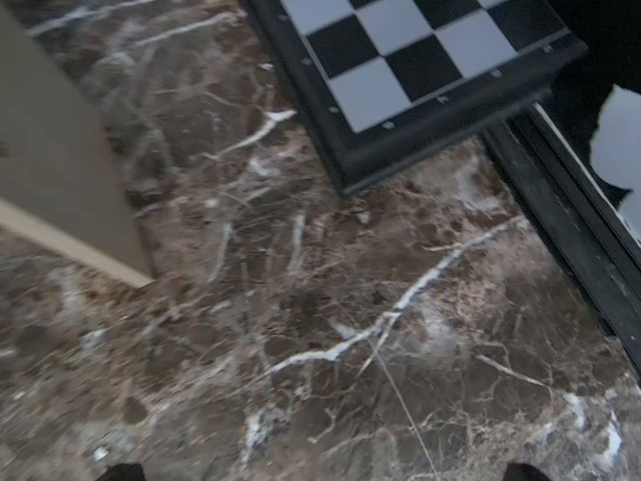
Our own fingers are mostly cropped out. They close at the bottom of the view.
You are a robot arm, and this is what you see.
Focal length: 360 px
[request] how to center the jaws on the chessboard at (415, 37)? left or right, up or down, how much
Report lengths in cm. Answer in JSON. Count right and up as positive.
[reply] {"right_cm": 6.4, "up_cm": 10.8}
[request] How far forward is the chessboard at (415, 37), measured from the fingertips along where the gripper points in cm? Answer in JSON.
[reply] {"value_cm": 22.3}
